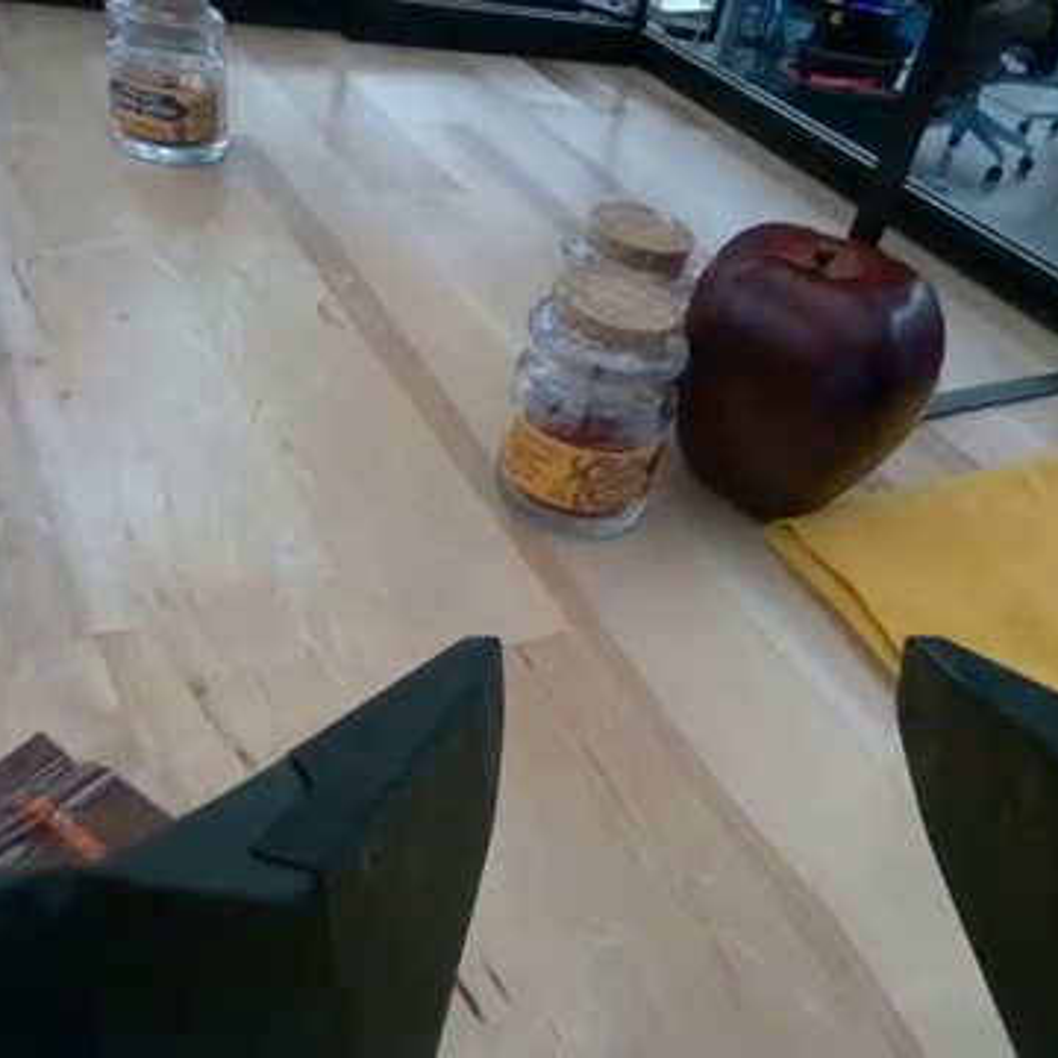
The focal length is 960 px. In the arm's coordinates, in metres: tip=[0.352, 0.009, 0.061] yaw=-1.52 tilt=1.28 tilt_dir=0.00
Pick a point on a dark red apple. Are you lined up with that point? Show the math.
Dark red apple: pixel (815, 312)
Where the gripper would land if lowered vertically: (598, 1003)
Error right in the image: about 0.038 m
Error up in the image: about 0.135 m
Image right, in the arm's axes = (cos(yaw), sin(yaw)) = (cos(-1.52), sin(-1.52)) = (0.051, -0.999)
Image up, in the arm's axes = (-sin(yaw), cos(yaw)) = (0.999, 0.051)
Move = error right * image right + error up * image up = 0.038 * (0.051, -0.999) + 0.135 * (0.999, 0.051) = (0.137, -0.031) m
New position = tip + move = (0.352, 0.009) + (0.137, -0.031) = (0.489, -0.022) m
Distance to move = sqrt(0.137^2 + (-0.031)^2) = 0.140 m
Lined up (within 0.02 m)? 0.140 >= 0.02, so no
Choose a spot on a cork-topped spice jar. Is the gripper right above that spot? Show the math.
Cork-topped spice jar: pixel (633, 239)
Where the gripper would land if lowered vertically: (598, 1003)
Error right in the image: about -0.005 m (as if seen from straight overhead; perspective puts the point's pixel right of the landing spot)
Error up in the image: about 0.170 m
Image right, in the arm's axes = (cos(yaw), sin(yaw)) = (cos(-1.52), sin(-1.52)) = (0.051, -0.999)
Image up, in the arm's axes = (-sin(yaw), cos(yaw)) = (0.999, 0.051)
Move = error right * image right + error up * image up = -0.005 * (0.051, -0.999) + 0.170 * (0.999, 0.051) = (0.170, 0.014) m
New position = tip + move = (0.352, 0.009) + (0.170, 0.014) = (0.522, 0.023) m
Distance to move = sqrt(0.170^2 + 0.014^2) = 0.171 m
Lined up (within 0.02 m)? 0.171 >= 0.02, so no
